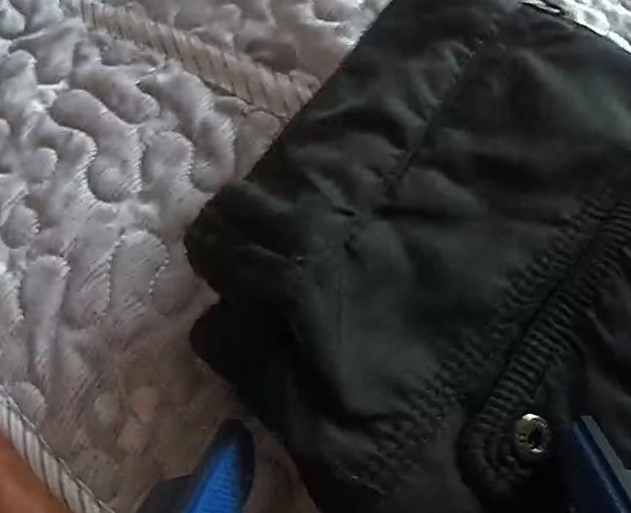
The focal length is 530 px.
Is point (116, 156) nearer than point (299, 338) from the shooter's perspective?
No

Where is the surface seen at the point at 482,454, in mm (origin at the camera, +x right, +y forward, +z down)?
(36, 107, 44)

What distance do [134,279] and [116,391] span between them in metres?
0.037

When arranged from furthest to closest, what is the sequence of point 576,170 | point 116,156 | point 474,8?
1. point 116,156
2. point 474,8
3. point 576,170

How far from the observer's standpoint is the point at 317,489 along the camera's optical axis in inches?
4.37

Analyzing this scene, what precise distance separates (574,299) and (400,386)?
0.161ft

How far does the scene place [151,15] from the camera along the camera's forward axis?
219 mm

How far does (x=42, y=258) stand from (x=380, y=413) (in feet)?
0.426

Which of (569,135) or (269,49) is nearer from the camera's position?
(569,135)

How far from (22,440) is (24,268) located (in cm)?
5.9

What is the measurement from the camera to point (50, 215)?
17.8cm

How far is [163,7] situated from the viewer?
220mm

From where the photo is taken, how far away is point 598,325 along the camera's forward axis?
0.117 m

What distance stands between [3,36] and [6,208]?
0.094 metres

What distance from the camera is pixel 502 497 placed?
0.104 meters

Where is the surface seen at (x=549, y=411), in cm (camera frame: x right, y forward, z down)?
(5.4, 11.1, 3.6)

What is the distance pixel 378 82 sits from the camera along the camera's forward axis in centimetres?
14.3

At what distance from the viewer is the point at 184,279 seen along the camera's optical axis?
16.7 cm

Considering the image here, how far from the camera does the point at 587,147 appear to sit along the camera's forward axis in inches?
5.22

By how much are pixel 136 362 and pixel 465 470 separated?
10.0 centimetres

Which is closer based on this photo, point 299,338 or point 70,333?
point 299,338

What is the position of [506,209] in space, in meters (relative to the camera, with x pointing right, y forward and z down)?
(0.048, 0.129, -0.012)

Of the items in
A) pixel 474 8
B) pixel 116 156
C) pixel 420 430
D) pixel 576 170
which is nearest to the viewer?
pixel 420 430
